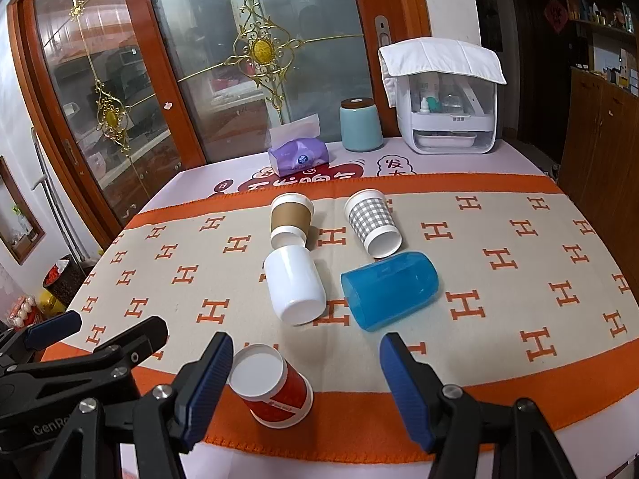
To get the blue plastic cup at (389, 290) over to the red paper cup at (276, 389), would it have to go right or left in the image? -> Left.
The brown-sleeved cup at (291, 220) stays put; to reach it, must the blue plastic cup at (389, 290) move farther from the camera or closer to it? -> Farther.
Is the blue plastic cup at (389, 290) more than 0.1 metres in width? -> No.
left or right: which way does the brown-sleeved cup at (291, 220) go to reach the blue plastic cup at (389, 290)? -> Right.
Ignoring horizontal offset, is the red paper cup at (276, 389) down or up from the blue plastic cup at (389, 290) in the frame? -> Down.
